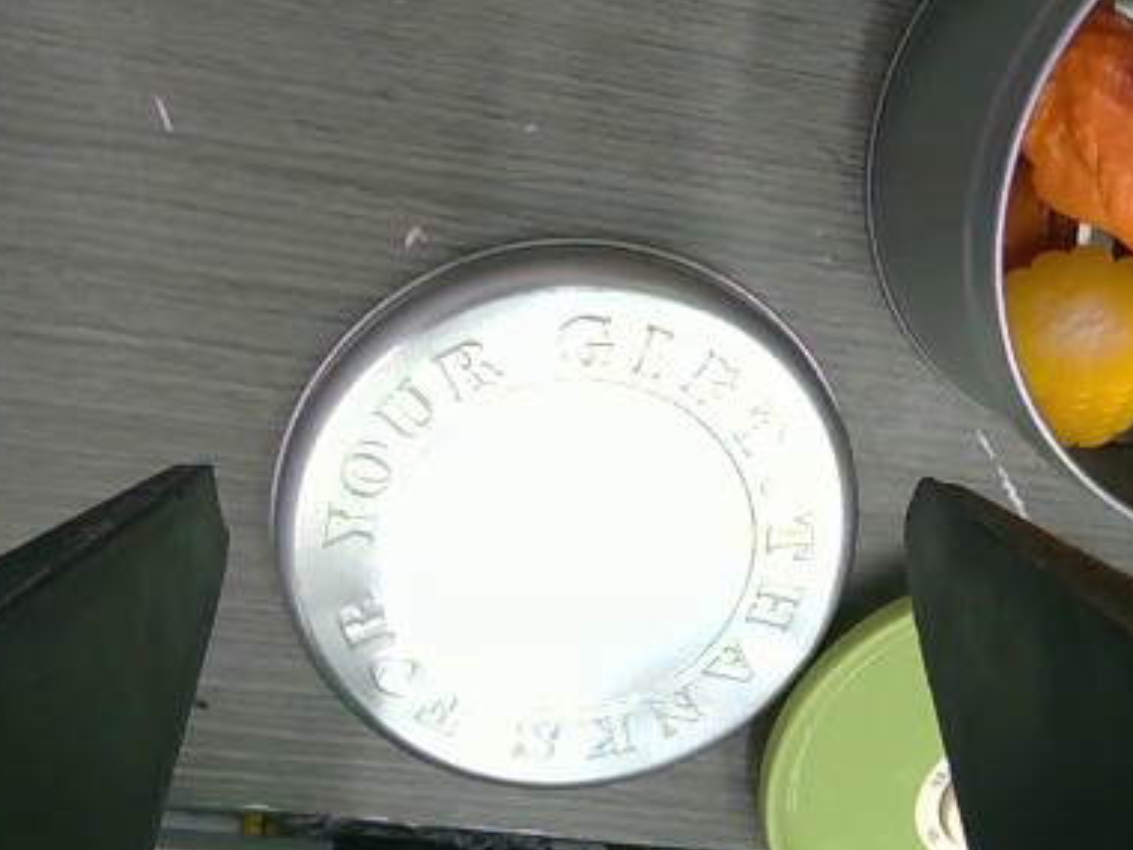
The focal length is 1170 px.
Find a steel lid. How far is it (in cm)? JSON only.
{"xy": [567, 490], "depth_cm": 25.7}
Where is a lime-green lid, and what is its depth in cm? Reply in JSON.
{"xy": [860, 803], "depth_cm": 29.4}
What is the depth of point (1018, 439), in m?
0.28
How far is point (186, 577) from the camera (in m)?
0.13
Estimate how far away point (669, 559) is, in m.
0.27
